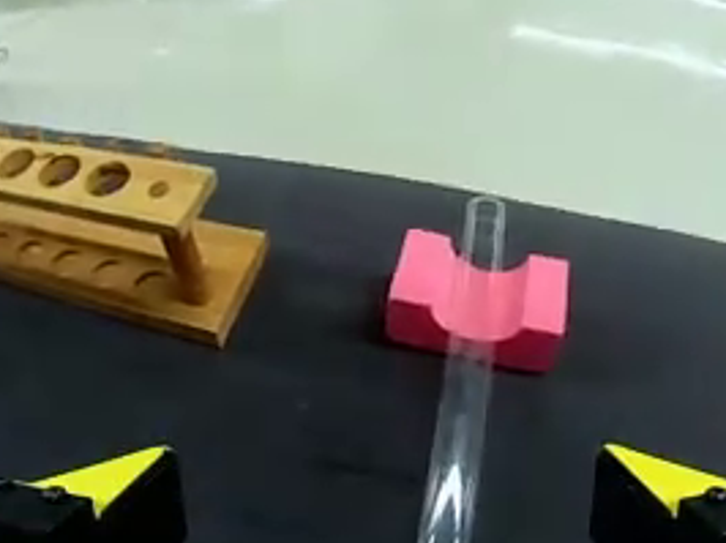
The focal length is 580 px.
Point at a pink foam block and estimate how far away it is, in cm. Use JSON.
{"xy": [514, 312], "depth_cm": 25.9}
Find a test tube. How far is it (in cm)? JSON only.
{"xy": [454, 465], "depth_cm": 23.6}
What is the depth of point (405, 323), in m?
0.264
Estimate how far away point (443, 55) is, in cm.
209.4
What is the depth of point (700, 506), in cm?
7.0
